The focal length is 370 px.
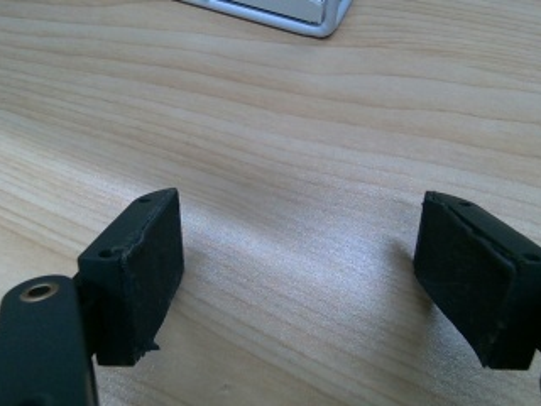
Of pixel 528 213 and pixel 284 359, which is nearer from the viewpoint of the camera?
pixel 284 359

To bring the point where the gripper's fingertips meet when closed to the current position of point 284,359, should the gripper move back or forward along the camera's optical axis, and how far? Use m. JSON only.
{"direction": "back", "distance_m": 0.019}

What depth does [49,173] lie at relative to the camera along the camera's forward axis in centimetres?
11.9

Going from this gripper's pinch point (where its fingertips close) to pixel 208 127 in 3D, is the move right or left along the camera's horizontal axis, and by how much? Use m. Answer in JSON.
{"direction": "left", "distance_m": 0.030}

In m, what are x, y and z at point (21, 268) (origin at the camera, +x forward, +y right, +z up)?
(0.104, -0.071, -0.019)

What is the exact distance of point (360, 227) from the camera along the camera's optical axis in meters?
0.11

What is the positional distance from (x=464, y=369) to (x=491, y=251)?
0.140 ft

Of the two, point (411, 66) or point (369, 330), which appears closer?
point (369, 330)

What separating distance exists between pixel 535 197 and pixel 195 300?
0.360 ft

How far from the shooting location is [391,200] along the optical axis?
0.12 metres

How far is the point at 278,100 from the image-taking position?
5.31 inches

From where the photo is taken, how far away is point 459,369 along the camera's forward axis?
3.63 inches

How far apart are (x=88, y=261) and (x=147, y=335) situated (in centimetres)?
2.0

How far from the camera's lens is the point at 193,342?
95 mm

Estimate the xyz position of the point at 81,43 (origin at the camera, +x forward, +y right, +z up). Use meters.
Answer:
(0.149, -0.077, 0.065)

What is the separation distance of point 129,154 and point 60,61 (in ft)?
0.19

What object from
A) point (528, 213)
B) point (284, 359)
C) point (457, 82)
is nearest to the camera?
point (284, 359)

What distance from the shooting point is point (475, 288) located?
7.1 cm

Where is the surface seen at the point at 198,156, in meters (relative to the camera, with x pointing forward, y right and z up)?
(0.123, -0.024, 0.016)

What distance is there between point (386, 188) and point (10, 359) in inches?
4.03

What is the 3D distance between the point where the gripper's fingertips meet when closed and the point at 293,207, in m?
0.006

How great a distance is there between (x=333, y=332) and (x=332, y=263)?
0.02 metres

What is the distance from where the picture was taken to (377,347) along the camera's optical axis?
0.09 meters

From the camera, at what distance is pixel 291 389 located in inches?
3.53

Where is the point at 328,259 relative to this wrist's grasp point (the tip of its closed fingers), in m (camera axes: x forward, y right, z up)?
(-0.007, 0.008, -0.010)

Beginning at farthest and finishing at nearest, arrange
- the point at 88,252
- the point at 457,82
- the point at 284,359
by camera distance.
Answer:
the point at 457,82
the point at 284,359
the point at 88,252
